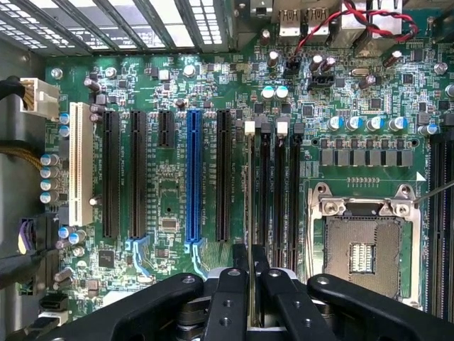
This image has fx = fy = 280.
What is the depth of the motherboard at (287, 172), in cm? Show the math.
Physical size ≈ 27.3 cm
Edge pixels: (43, 179), (430, 169)
Size in the image = sqrt((430 - 43)^2 + (179 - 169)^2) = 387 px
Distance from the camera = focal length * physical size / size in the image = 280 * 27.3 / 387 = 19.8 cm
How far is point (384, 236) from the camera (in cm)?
19.0
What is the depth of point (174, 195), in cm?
20.3
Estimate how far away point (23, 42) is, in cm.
18.6
